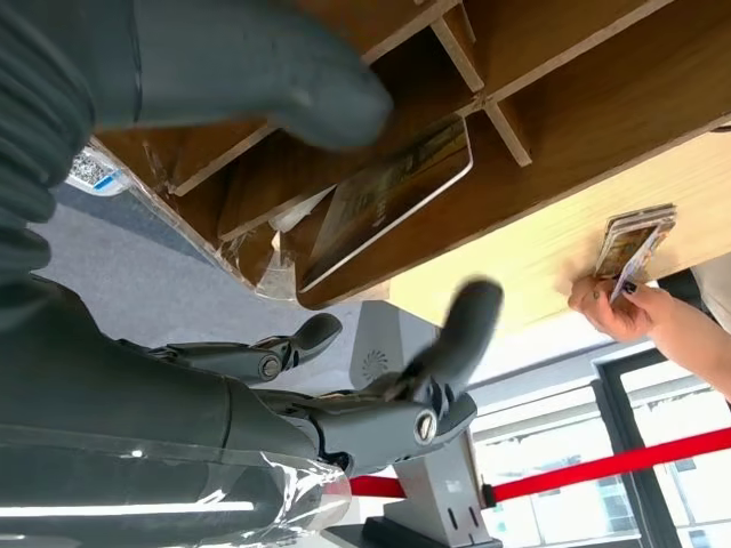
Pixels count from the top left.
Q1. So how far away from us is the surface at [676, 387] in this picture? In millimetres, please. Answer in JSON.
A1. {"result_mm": 3312}

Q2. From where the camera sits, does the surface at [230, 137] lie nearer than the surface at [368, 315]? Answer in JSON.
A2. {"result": true}

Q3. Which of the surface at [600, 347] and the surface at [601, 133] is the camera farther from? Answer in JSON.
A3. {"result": "surface at [600, 347]"}

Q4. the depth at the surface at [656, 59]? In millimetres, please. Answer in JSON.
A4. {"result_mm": 131}

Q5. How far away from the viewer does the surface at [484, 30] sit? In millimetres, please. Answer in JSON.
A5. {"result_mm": 138}

